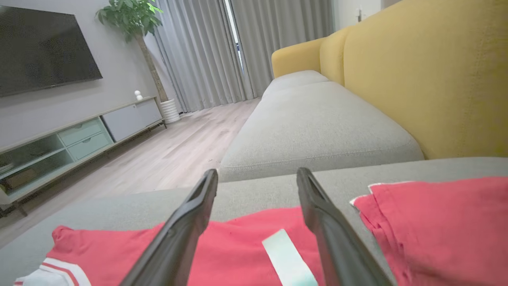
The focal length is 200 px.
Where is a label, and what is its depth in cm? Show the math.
Pixel: (285, 258)
Edge pixels: (276, 271), (300, 256)
Span in the image = sqrt((300 - 276)^2 + (271 - 256)^2) = 28 px
Physical span ≈ 2.6 cm
Depth = focal length * physical span / span in the image = 200 * 2.6 / 28 = 18.6 cm
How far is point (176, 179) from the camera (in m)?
1.348
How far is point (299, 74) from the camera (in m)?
2.073
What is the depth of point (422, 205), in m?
0.201
